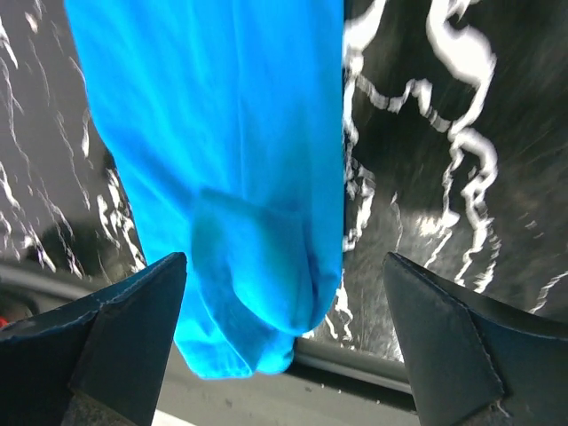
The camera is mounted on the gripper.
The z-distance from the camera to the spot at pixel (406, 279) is 12 centimeters.
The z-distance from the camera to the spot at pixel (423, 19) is 13 centimeters.
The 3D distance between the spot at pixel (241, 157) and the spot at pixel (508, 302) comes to 15 centimeters.
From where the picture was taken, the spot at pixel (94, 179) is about 24 centimeters away.
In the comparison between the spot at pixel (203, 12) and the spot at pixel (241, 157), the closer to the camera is the spot at pixel (203, 12).
